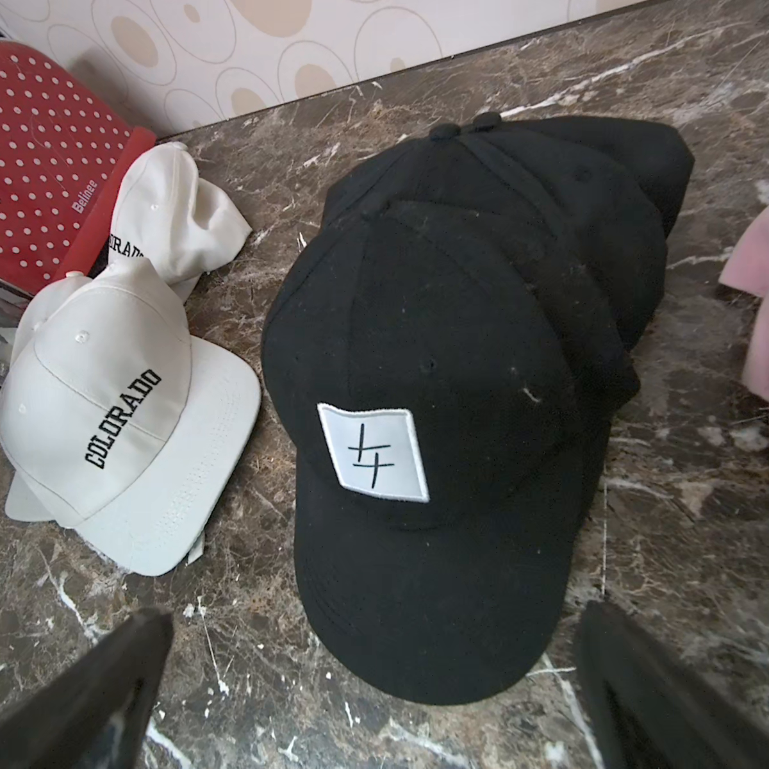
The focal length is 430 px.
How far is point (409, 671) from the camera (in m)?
0.21
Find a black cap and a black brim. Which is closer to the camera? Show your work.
Black cap: at (451, 329), depth: about 16.9 cm
Black brim: at (430, 607), depth: about 21.2 cm
Comparison: 16.9 < 21.2
Answer: black cap
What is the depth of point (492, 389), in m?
0.17
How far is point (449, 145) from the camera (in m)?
0.21
